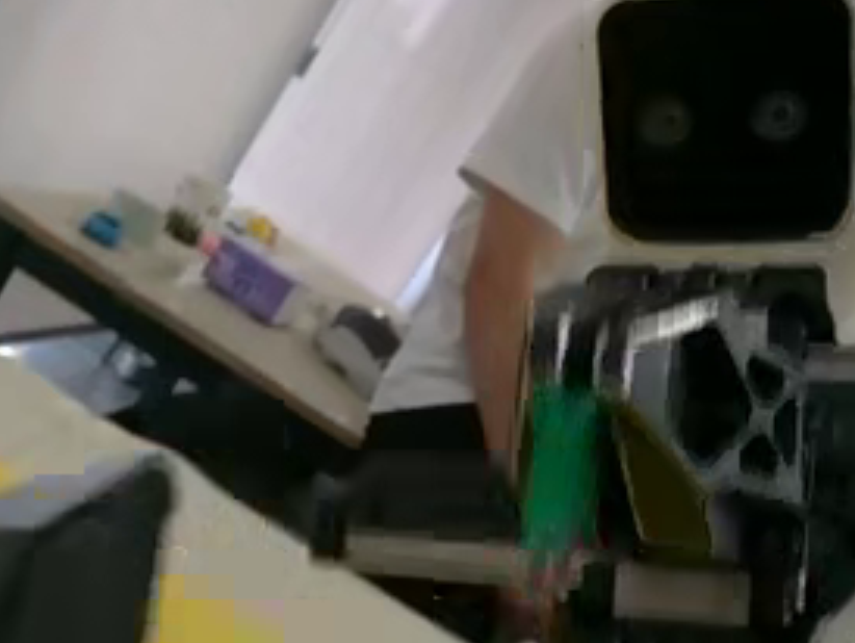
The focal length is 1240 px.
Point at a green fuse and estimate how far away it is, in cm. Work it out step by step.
Pixel: (563, 491)
Endpoints: (557, 552), (567, 390)
Apparent span = sqrt((567 - 557)^2 + (552 - 390)^2) = 162 px
Physical span ≈ 1.6 cm
Distance = focal length * physical span / apparent span = 1240 * 1.6 / 162 = 12.2 cm
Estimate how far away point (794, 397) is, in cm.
15.5
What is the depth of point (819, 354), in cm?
19.0
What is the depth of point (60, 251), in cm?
131.9
